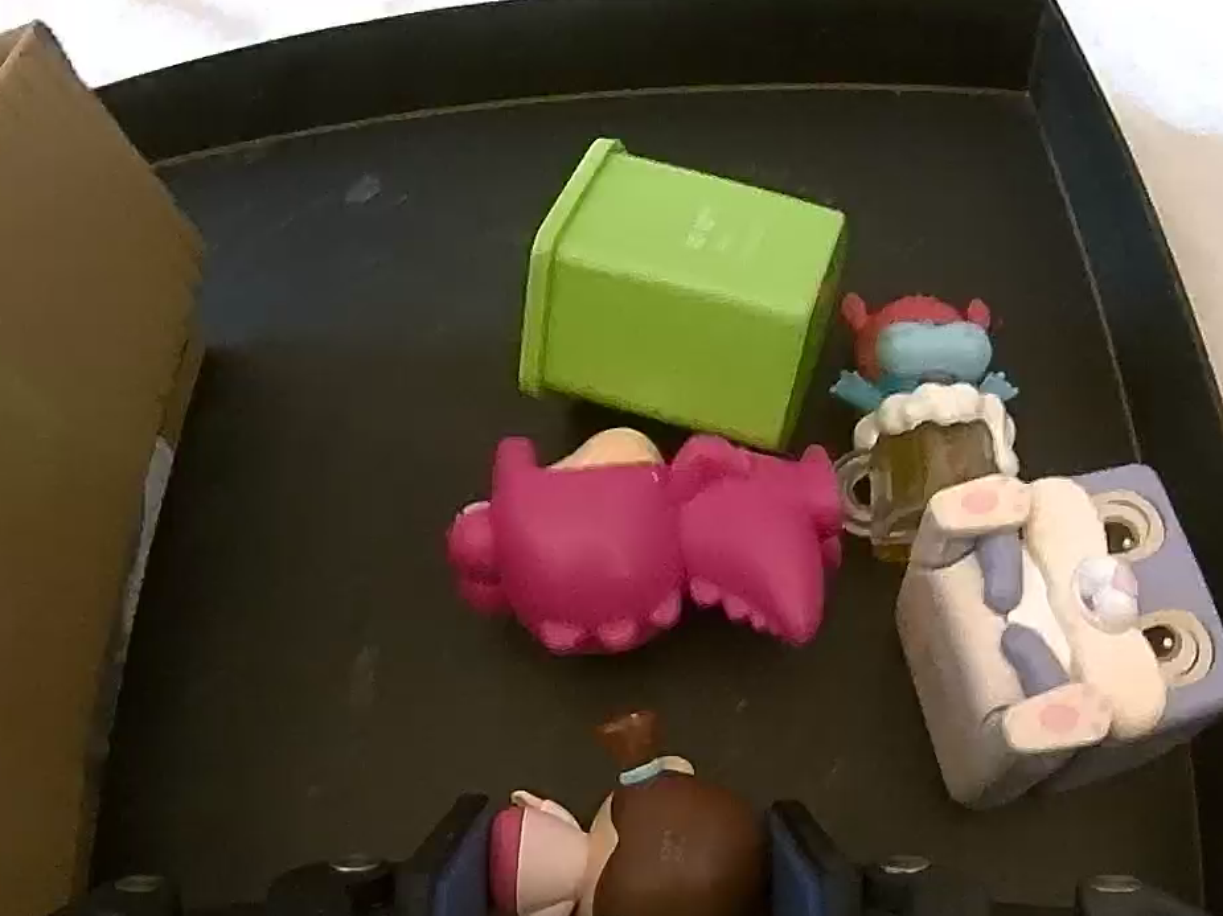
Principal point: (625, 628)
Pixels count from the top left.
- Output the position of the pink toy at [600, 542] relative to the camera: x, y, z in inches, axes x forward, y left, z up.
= 6.2, 0.2, 0.2
